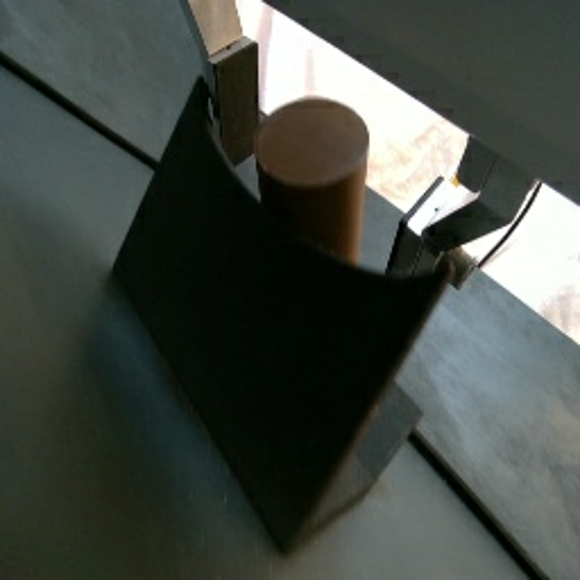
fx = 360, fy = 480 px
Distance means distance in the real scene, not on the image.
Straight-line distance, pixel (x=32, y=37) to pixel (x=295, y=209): 0.338 meters.
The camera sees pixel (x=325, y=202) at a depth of 0.115 meters.
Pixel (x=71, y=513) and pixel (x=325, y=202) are 0.090 meters apart.
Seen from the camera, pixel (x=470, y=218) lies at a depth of 0.091 meters.
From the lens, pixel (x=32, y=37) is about 0.315 meters away.
